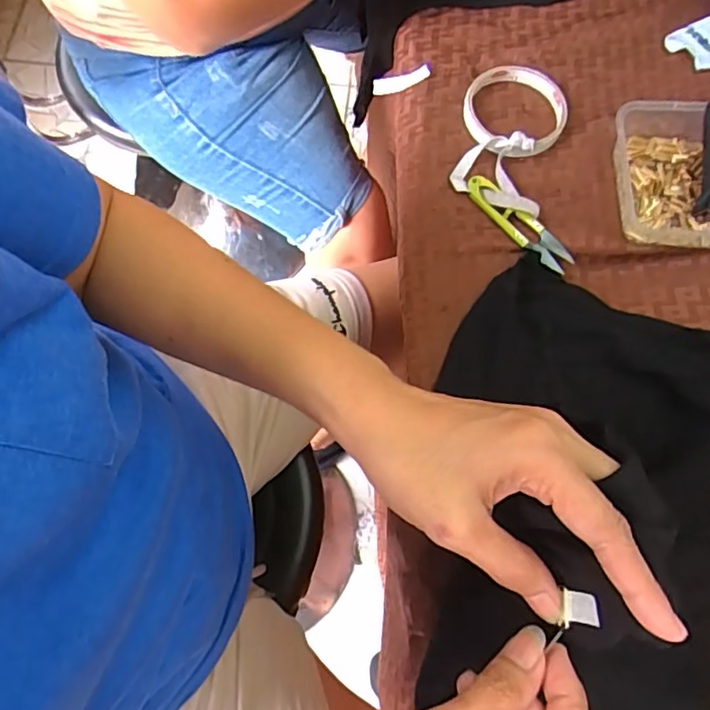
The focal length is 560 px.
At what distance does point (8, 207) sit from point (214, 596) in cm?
29.1

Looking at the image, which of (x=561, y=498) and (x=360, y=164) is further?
(x=360, y=164)

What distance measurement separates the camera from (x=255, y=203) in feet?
2.26

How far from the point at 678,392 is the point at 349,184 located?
17.06 inches

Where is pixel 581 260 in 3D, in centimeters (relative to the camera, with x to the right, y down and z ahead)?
(17.8, -7.4, 43.9)

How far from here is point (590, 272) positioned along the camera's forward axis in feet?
1.45

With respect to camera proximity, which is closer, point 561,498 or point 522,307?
point 561,498

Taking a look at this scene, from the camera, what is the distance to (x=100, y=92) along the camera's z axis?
0.67 metres

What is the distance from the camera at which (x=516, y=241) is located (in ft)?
1.44

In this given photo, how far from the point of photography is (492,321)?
41.0 centimetres

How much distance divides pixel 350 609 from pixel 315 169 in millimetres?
723

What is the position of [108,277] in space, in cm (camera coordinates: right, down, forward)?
(-13.9, -4.4, 31.4)

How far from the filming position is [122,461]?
0.946 feet

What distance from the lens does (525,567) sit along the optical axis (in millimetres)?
240

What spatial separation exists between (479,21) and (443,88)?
8.6 centimetres

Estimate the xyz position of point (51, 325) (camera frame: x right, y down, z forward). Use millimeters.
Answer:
(-139, -14, 257)

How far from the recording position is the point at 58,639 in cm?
24.8

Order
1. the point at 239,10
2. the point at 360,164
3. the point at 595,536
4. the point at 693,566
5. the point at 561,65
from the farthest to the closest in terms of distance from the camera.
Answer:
the point at 360,164 → the point at 561,65 → the point at 239,10 → the point at 693,566 → the point at 595,536

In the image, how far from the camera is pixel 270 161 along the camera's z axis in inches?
25.66

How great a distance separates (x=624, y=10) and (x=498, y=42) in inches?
4.95

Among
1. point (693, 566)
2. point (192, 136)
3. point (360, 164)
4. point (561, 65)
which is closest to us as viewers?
point (693, 566)

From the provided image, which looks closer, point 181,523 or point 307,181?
point 181,523

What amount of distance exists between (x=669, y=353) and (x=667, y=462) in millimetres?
80
